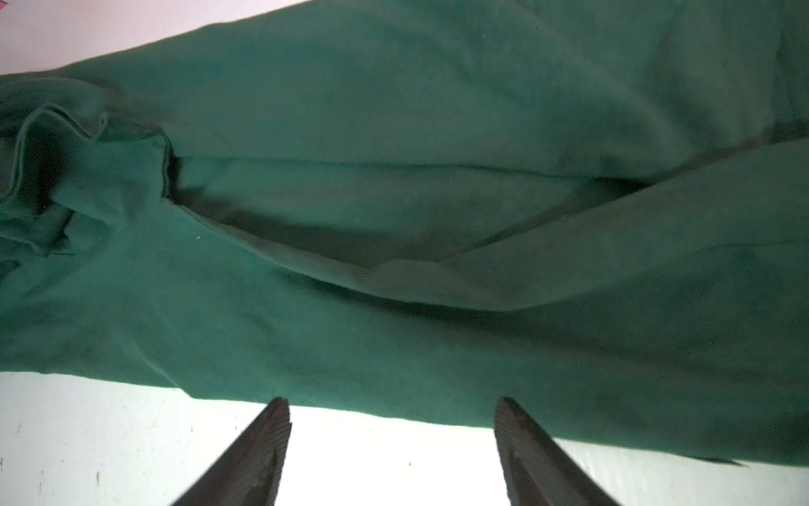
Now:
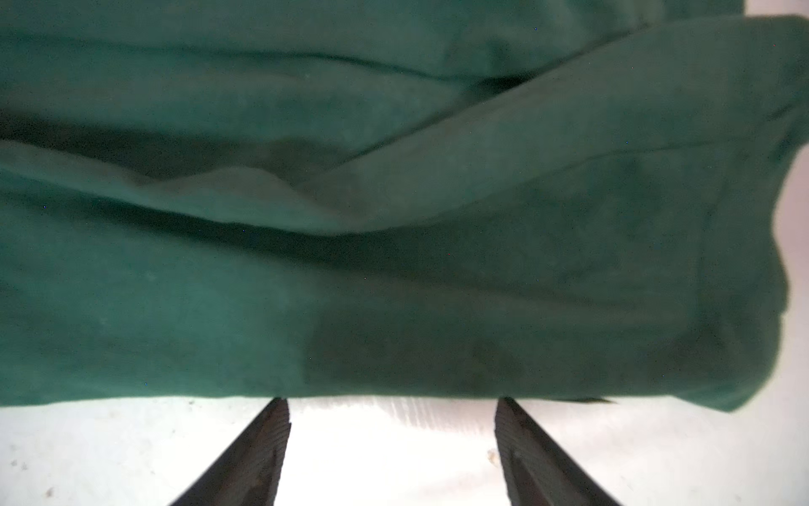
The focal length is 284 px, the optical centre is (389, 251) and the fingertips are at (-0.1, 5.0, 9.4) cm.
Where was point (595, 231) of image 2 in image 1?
[715, 307]
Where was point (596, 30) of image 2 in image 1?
[700, 146]
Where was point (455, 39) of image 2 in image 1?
[568, 151]
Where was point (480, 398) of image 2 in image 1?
[604, 444]
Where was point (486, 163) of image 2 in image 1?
[608, 261]
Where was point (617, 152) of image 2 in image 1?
[730, 245]
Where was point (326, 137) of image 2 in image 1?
[463, 226]
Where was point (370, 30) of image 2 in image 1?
[500, 148]
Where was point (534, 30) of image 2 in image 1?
[643, 148]
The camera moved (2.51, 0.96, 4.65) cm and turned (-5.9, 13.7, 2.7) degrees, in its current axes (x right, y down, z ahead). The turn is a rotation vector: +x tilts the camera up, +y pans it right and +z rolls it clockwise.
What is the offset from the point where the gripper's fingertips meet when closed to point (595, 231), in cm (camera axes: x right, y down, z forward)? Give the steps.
Match in image 1: (715, 307)
Lens distortion: small, but non-square pixels can throw off triangulation
Estimated depth ~ 10.6 cm
Right of the camera = (x - centre x) * depth / focal length = (595 - 389) * 10.6 / 284 = 7.7 cm
Down from the camera = (y - centre y) * depth / focal length = (231 - 251) * 10.6 / 284 = -0.7 cm
Offset = (right, down, depth) - fingertips = (7.7, -0.7, 10.6) - (-0.1, 5.0, 9.4) = (7.8, -5.7, 1.2) cm
Between the fingers? no
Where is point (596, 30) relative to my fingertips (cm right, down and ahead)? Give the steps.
Match in image 1: (700, 146)
Lens distortion: small
With the camera's turn undone = (700, 146) rotated by (5.9, -13.7, -2.7) degrees = (584, 124)
Disparity in y = 124 - 30 = 94 px
Pixels from centre = 124 - 251 = -127 px
Depth = (focal length * move down - pixels from centre * move ahead) / disparity = (284 * 0.96 - (-127) * 4.65) / 94 = (272.64 - (-590.55)) / 94 = 863.19 / 94 = 9.2 cm
Right of the camera ~ 6.7 cm
Down from the camera ~ -6.7 cm
Offset = (right, down, depth) - fingertips = (6.7, -6.7, 9.2) - (-0.1, 5.0, 9.4) = (6.8, -11.7, -0.2) cm
Between the fingers? no
